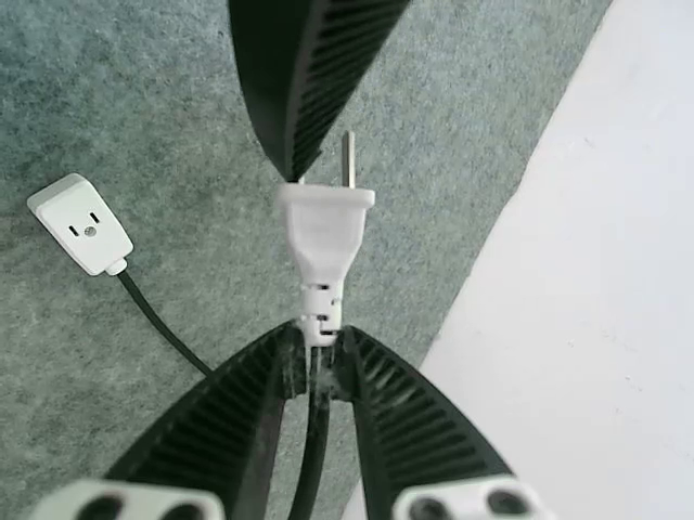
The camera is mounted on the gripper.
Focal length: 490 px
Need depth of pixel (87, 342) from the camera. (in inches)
11.5 in
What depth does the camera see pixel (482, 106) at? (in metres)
0.453 m
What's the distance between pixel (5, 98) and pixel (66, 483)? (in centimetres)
23.5 cm
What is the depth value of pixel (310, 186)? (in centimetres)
11.1 cm
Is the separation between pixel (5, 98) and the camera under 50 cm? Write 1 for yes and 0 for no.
1
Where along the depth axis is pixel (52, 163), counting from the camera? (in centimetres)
25.2 cm
